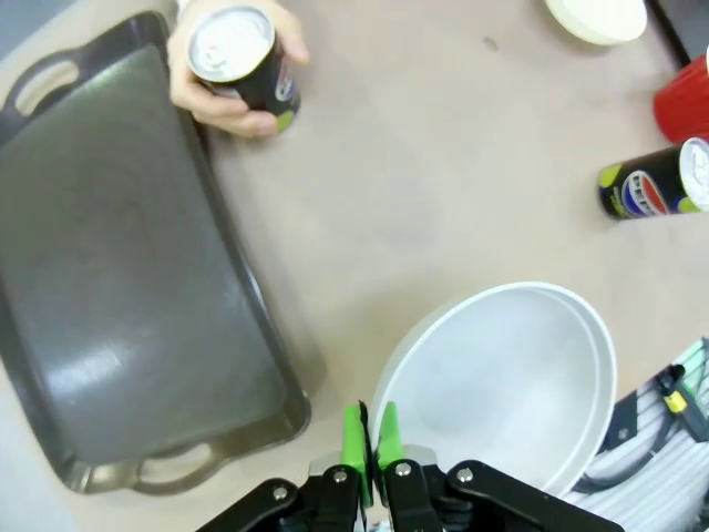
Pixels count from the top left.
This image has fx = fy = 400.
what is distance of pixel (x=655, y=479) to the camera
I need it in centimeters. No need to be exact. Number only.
51
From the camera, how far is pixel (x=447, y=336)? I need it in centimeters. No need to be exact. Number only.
15
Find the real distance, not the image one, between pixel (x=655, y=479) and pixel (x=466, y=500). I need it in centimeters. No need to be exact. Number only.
76
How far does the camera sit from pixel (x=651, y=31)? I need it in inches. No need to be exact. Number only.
13
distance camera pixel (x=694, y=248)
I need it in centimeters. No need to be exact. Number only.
36
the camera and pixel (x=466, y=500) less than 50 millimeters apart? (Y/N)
N
